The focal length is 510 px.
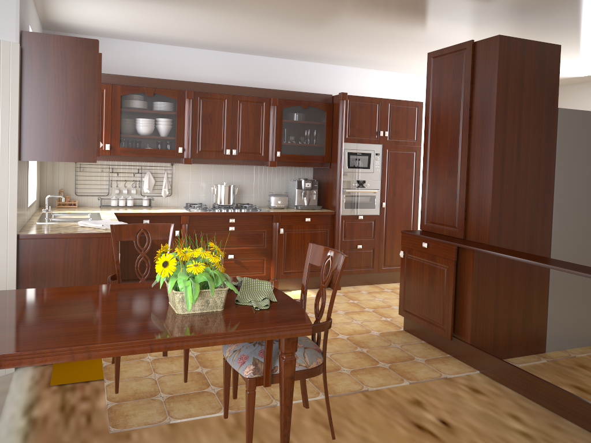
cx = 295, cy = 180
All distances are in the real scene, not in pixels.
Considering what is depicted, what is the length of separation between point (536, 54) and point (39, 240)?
346cm

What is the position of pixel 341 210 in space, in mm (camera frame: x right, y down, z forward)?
(474, 311, 5271)

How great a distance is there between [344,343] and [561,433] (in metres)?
1.51

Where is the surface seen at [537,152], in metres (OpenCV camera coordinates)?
(1.67, -0.19, 3.53)

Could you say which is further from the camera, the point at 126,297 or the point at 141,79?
the point at 141,79

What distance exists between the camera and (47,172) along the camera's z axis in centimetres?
477

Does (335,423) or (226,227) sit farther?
(226,227)

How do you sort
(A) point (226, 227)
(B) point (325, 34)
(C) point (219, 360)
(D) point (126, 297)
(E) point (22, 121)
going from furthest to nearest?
(A) point (226, 227) → (B) point (325, 34) → (C) point (219, 360) → (E) point (22, 121) → (D) point (126, 297)

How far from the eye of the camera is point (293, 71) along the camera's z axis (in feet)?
18.6

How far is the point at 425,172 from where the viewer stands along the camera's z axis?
401 cm

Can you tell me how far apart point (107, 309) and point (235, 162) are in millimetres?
3263

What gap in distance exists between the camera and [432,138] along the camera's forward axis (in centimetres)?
394

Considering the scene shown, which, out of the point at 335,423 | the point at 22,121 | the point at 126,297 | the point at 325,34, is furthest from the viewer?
the point at 325,34

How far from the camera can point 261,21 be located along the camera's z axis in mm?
4168

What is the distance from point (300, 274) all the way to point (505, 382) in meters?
2.46

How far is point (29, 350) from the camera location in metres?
1.41

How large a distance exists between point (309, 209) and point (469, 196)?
81.5 inches

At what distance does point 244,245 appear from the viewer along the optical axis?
16.2ft

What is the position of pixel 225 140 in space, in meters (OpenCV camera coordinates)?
(-0.67, -0.39, 4.95)

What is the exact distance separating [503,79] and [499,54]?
168 millimetres

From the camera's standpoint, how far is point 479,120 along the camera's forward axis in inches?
138

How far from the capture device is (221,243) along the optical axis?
486 cm

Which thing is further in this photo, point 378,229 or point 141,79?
point 378,229
